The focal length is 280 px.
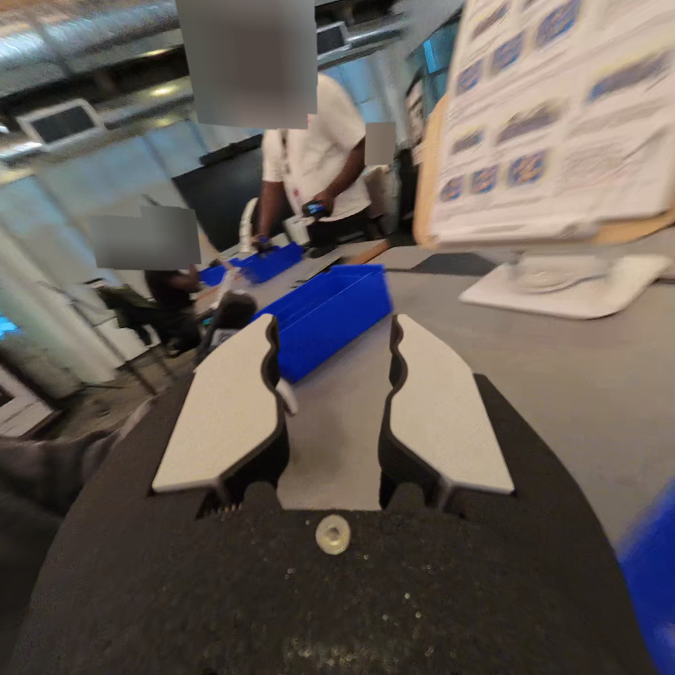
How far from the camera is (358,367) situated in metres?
0.486

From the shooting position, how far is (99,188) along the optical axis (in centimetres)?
403.3

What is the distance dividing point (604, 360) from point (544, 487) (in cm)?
33.8

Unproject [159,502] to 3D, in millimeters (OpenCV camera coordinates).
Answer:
(-36, 33, 57)

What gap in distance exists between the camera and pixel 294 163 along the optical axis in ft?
4.387

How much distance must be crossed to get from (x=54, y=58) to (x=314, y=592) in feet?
12.736

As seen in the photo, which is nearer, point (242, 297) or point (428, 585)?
point (428, 585)

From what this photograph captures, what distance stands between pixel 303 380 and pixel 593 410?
1.302 ft

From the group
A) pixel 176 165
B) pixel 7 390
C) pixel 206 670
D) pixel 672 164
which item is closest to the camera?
pixel 206 670

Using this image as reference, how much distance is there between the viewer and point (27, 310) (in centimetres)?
371.7

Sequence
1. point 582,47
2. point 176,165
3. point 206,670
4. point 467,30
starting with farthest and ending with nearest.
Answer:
point 176,165 → point 467,30 → point 582,47 → point 206,670

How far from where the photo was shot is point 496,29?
1.221 ft

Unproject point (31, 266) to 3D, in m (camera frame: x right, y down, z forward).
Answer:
(-4.186, -0.966, 3.874)

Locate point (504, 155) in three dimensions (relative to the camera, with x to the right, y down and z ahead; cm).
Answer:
(21.4, -23.4, 36.6)

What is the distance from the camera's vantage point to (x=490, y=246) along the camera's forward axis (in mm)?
391

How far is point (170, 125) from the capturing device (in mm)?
4151

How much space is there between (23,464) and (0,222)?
17.958 feet

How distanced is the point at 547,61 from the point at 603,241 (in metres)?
0.218

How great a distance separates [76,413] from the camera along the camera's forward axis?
340.9 centimetres

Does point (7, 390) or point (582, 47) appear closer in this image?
point (582, 47)

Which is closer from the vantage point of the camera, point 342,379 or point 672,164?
point 672,164

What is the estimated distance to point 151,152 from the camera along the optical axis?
163.43 inches

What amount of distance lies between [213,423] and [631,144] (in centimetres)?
40.9
